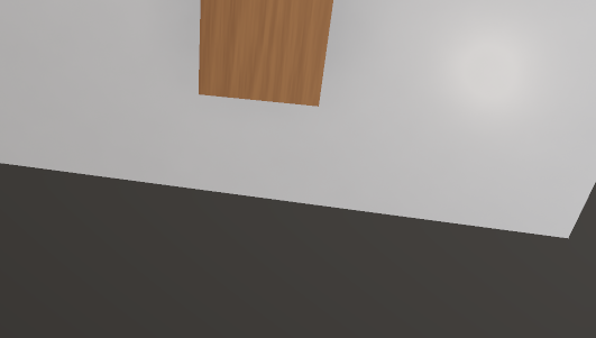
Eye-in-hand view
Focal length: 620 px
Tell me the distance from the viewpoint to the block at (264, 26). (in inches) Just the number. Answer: 11.8
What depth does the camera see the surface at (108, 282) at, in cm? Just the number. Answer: 44.5
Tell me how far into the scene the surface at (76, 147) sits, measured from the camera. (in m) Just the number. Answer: 0.386
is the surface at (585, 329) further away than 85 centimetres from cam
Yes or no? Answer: No.
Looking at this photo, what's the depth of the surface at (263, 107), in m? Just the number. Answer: 0.369
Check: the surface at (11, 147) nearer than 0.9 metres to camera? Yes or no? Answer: Yes.
